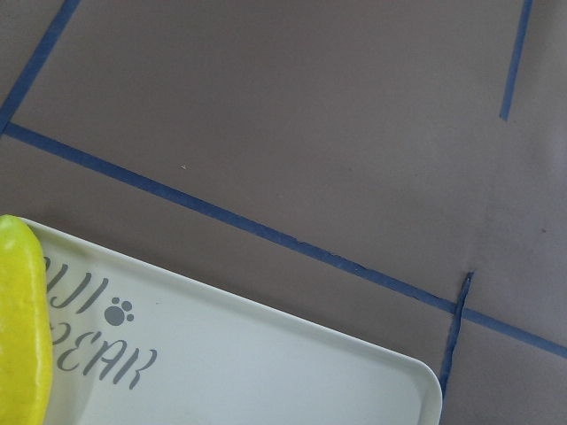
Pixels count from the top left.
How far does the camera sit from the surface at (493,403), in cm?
Roughly 37.1 cm
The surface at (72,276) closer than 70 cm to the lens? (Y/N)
Y
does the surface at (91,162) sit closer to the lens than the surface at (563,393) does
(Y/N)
Y
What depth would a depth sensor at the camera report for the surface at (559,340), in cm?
Roughly 40.6 cm
